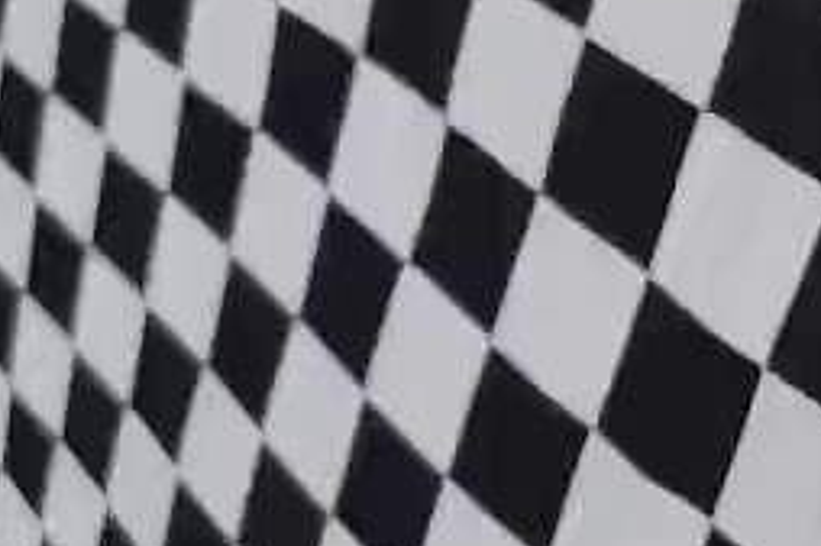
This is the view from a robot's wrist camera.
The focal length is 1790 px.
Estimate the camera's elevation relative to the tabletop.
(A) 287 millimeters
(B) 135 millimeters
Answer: (B) 135 millimeters
